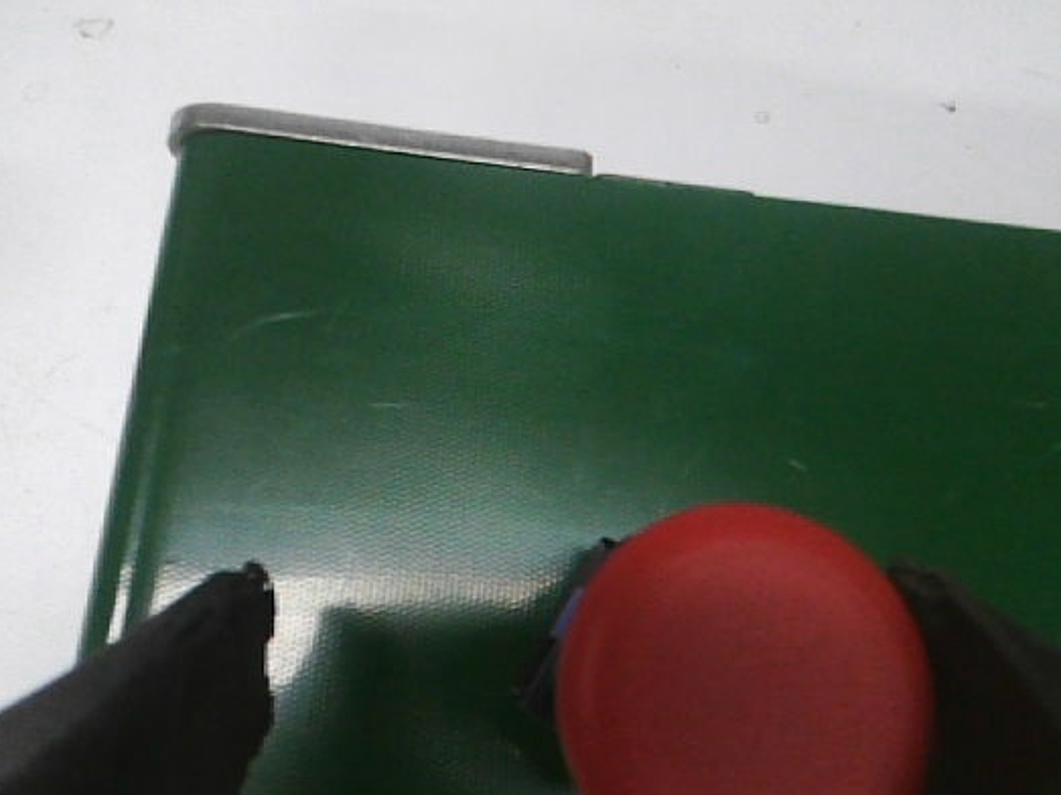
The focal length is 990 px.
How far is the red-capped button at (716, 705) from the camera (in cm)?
9.7
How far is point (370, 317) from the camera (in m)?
0.18
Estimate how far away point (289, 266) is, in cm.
18.2
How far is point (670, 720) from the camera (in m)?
0.10
